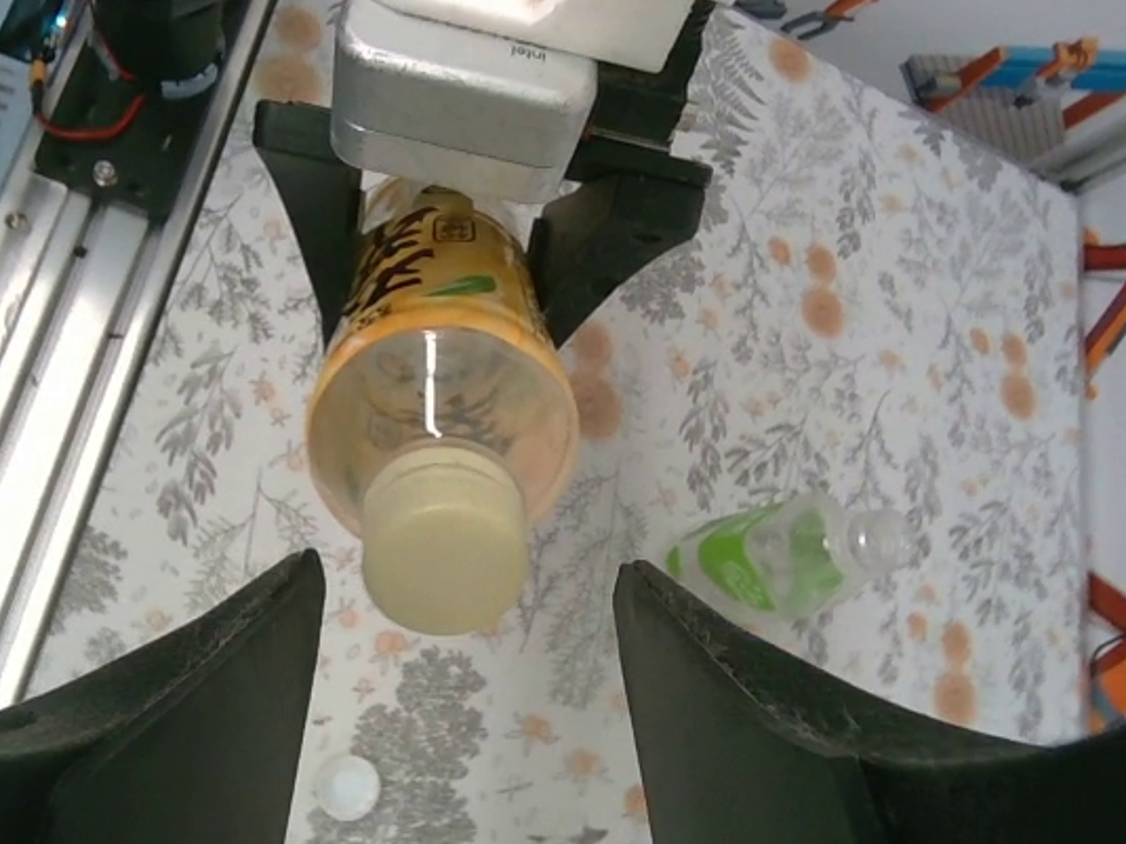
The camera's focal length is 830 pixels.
Which side of the image, left or right, is nearer to the loose white cap near column 350, row 790? Answer: left
With y growing downward, would a filter keeping objects whose y is smaller than the y of the loose white cap near column 350, row 790 keep the pale yellow cap near column 445, row 554? Answer: yes
If you ran a tape measure from the lens to each object, which of the pale yellow cap near column 445, row 554 or the loose white cap near column 350, row 790 would give the larger reading? Answer: the loose white cap
